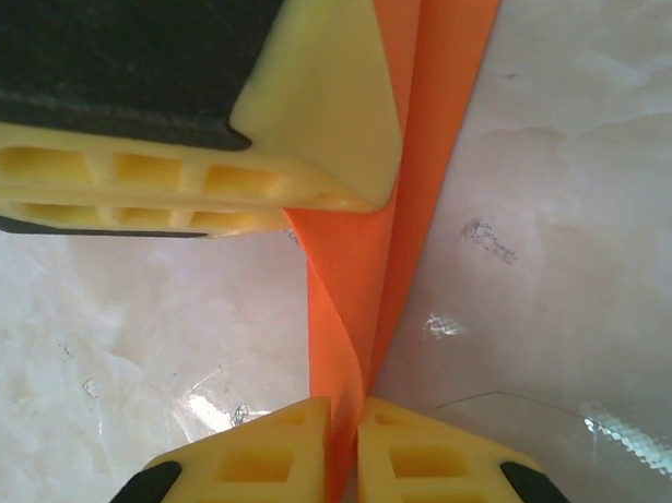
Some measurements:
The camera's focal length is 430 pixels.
Compared with point (114, 357), is point (628, 25) farther from the camera? -> No
What's the z-distance of point (84, 459) from the camera (mm)? Digits only. -> 129
What's the depth of point (410, 169) in this frame (mm)? Digits only. -> 110
More than 200 mm between the camera and point (608, 196)? -> No
